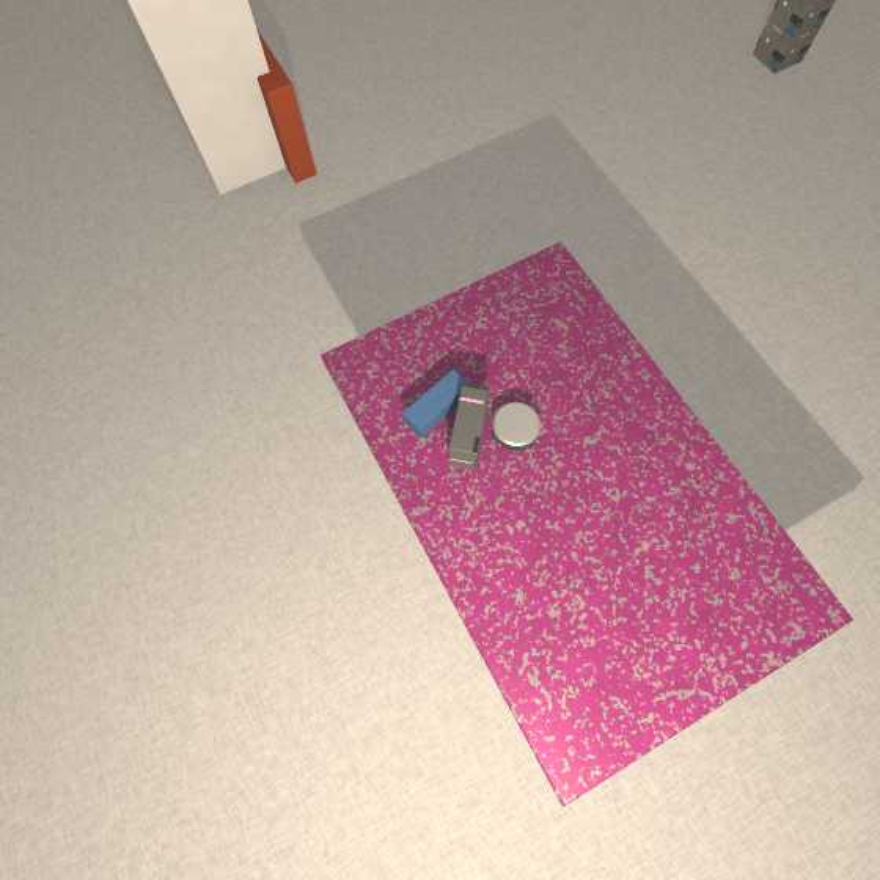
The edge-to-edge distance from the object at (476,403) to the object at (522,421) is 0.013 m.
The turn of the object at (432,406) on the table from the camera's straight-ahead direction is 49 degrees.
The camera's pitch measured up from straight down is 22 degrees.
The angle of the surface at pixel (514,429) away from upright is 90 degrees.
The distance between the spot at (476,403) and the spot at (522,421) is 0.096 m.
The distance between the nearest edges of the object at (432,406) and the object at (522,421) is 0.065 m.
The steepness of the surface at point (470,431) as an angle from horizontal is 0 degrees.
